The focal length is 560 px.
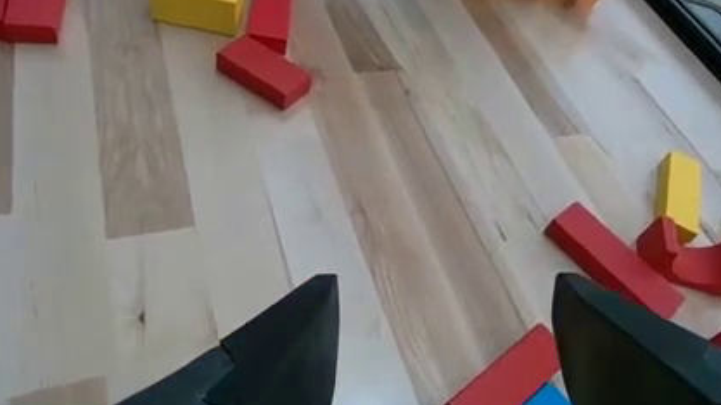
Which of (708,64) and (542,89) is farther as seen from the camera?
(708,64)

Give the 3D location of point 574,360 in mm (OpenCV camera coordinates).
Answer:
(37, 27, 94)

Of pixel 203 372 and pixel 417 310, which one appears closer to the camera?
pixel 203 372

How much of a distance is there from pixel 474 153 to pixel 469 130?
2.2 centimetres

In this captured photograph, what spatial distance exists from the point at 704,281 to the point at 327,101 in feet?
0.914

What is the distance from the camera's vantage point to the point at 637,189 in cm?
40.4

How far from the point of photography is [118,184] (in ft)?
1.067

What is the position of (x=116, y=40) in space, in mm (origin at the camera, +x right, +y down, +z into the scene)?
(-167, -111, 394)

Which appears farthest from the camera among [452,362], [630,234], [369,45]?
[369,45]

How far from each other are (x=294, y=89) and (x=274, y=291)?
144 millimetres

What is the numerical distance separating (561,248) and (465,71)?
17.0cm

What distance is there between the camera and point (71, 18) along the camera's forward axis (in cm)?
40.0

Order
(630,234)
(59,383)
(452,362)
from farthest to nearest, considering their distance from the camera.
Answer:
(630,234)
(452,362)
(59,383)

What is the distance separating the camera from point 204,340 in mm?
280

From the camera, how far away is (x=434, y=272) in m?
0.329

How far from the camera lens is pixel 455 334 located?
306mm

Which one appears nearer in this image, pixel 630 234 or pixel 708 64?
pixel 630 234

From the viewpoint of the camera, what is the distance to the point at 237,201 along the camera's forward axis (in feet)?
1.093

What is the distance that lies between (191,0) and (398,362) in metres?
0.286

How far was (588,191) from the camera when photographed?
0.393m

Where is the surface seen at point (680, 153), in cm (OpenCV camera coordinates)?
(24.6, -3.8, 41.5)

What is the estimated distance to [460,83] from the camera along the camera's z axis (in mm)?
439

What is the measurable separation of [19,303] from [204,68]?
19.3 cm
